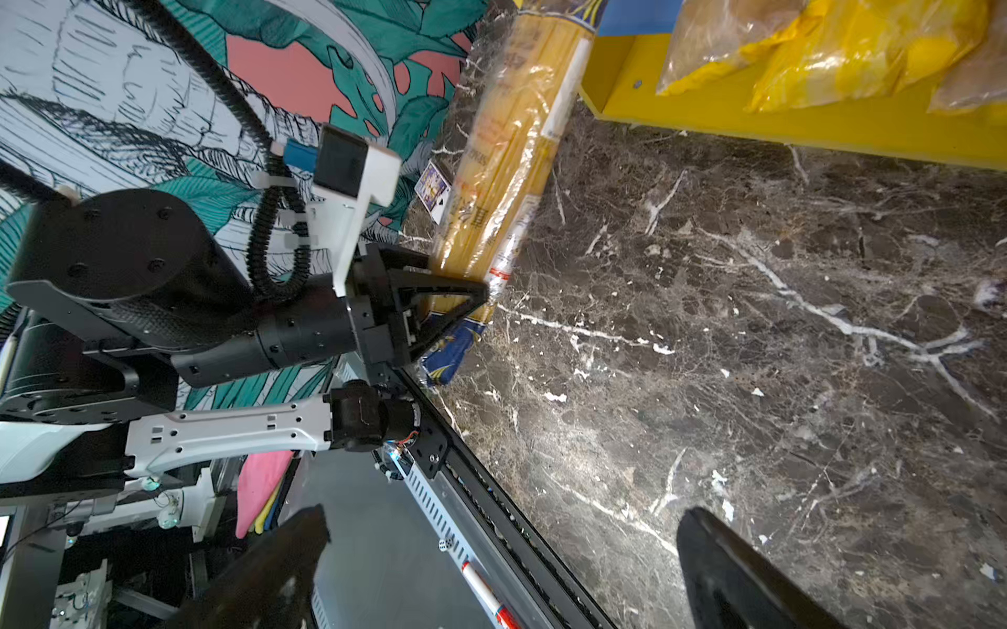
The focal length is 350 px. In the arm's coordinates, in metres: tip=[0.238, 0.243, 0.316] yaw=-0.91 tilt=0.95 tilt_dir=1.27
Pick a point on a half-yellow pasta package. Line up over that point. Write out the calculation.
Half-yellow pasta package: at (529, 97)
Where the gripper would land: (709, 458)
Error right in the image ≈ -0.027 m
Error up in the image ≈ 0.200 m
Image right, in the arm's axes = (cos(yaw), sin(yaw)) = (cos(-0.91), sin(-0.91)) = (0.614, -0.790)
Image up, in the arm's axes = (-sin(yaw), cos(yaw)) = (0.790, 0.614)
Move = error right × image right + error up × image up = -0.027 × (0.614, -0.790) + 0.200 × (0.790, 0.614) = (0.141, 0.144) m
Target = tip + move = (0.238, 0.243) + (0.141, 0.144) = (0.379, 0.387) m
Length of the move = √(0.141² + 0.144²) = 0.202 m
Already lined up (within 0.02 m)? 0.202 ≥ 0.02, so no
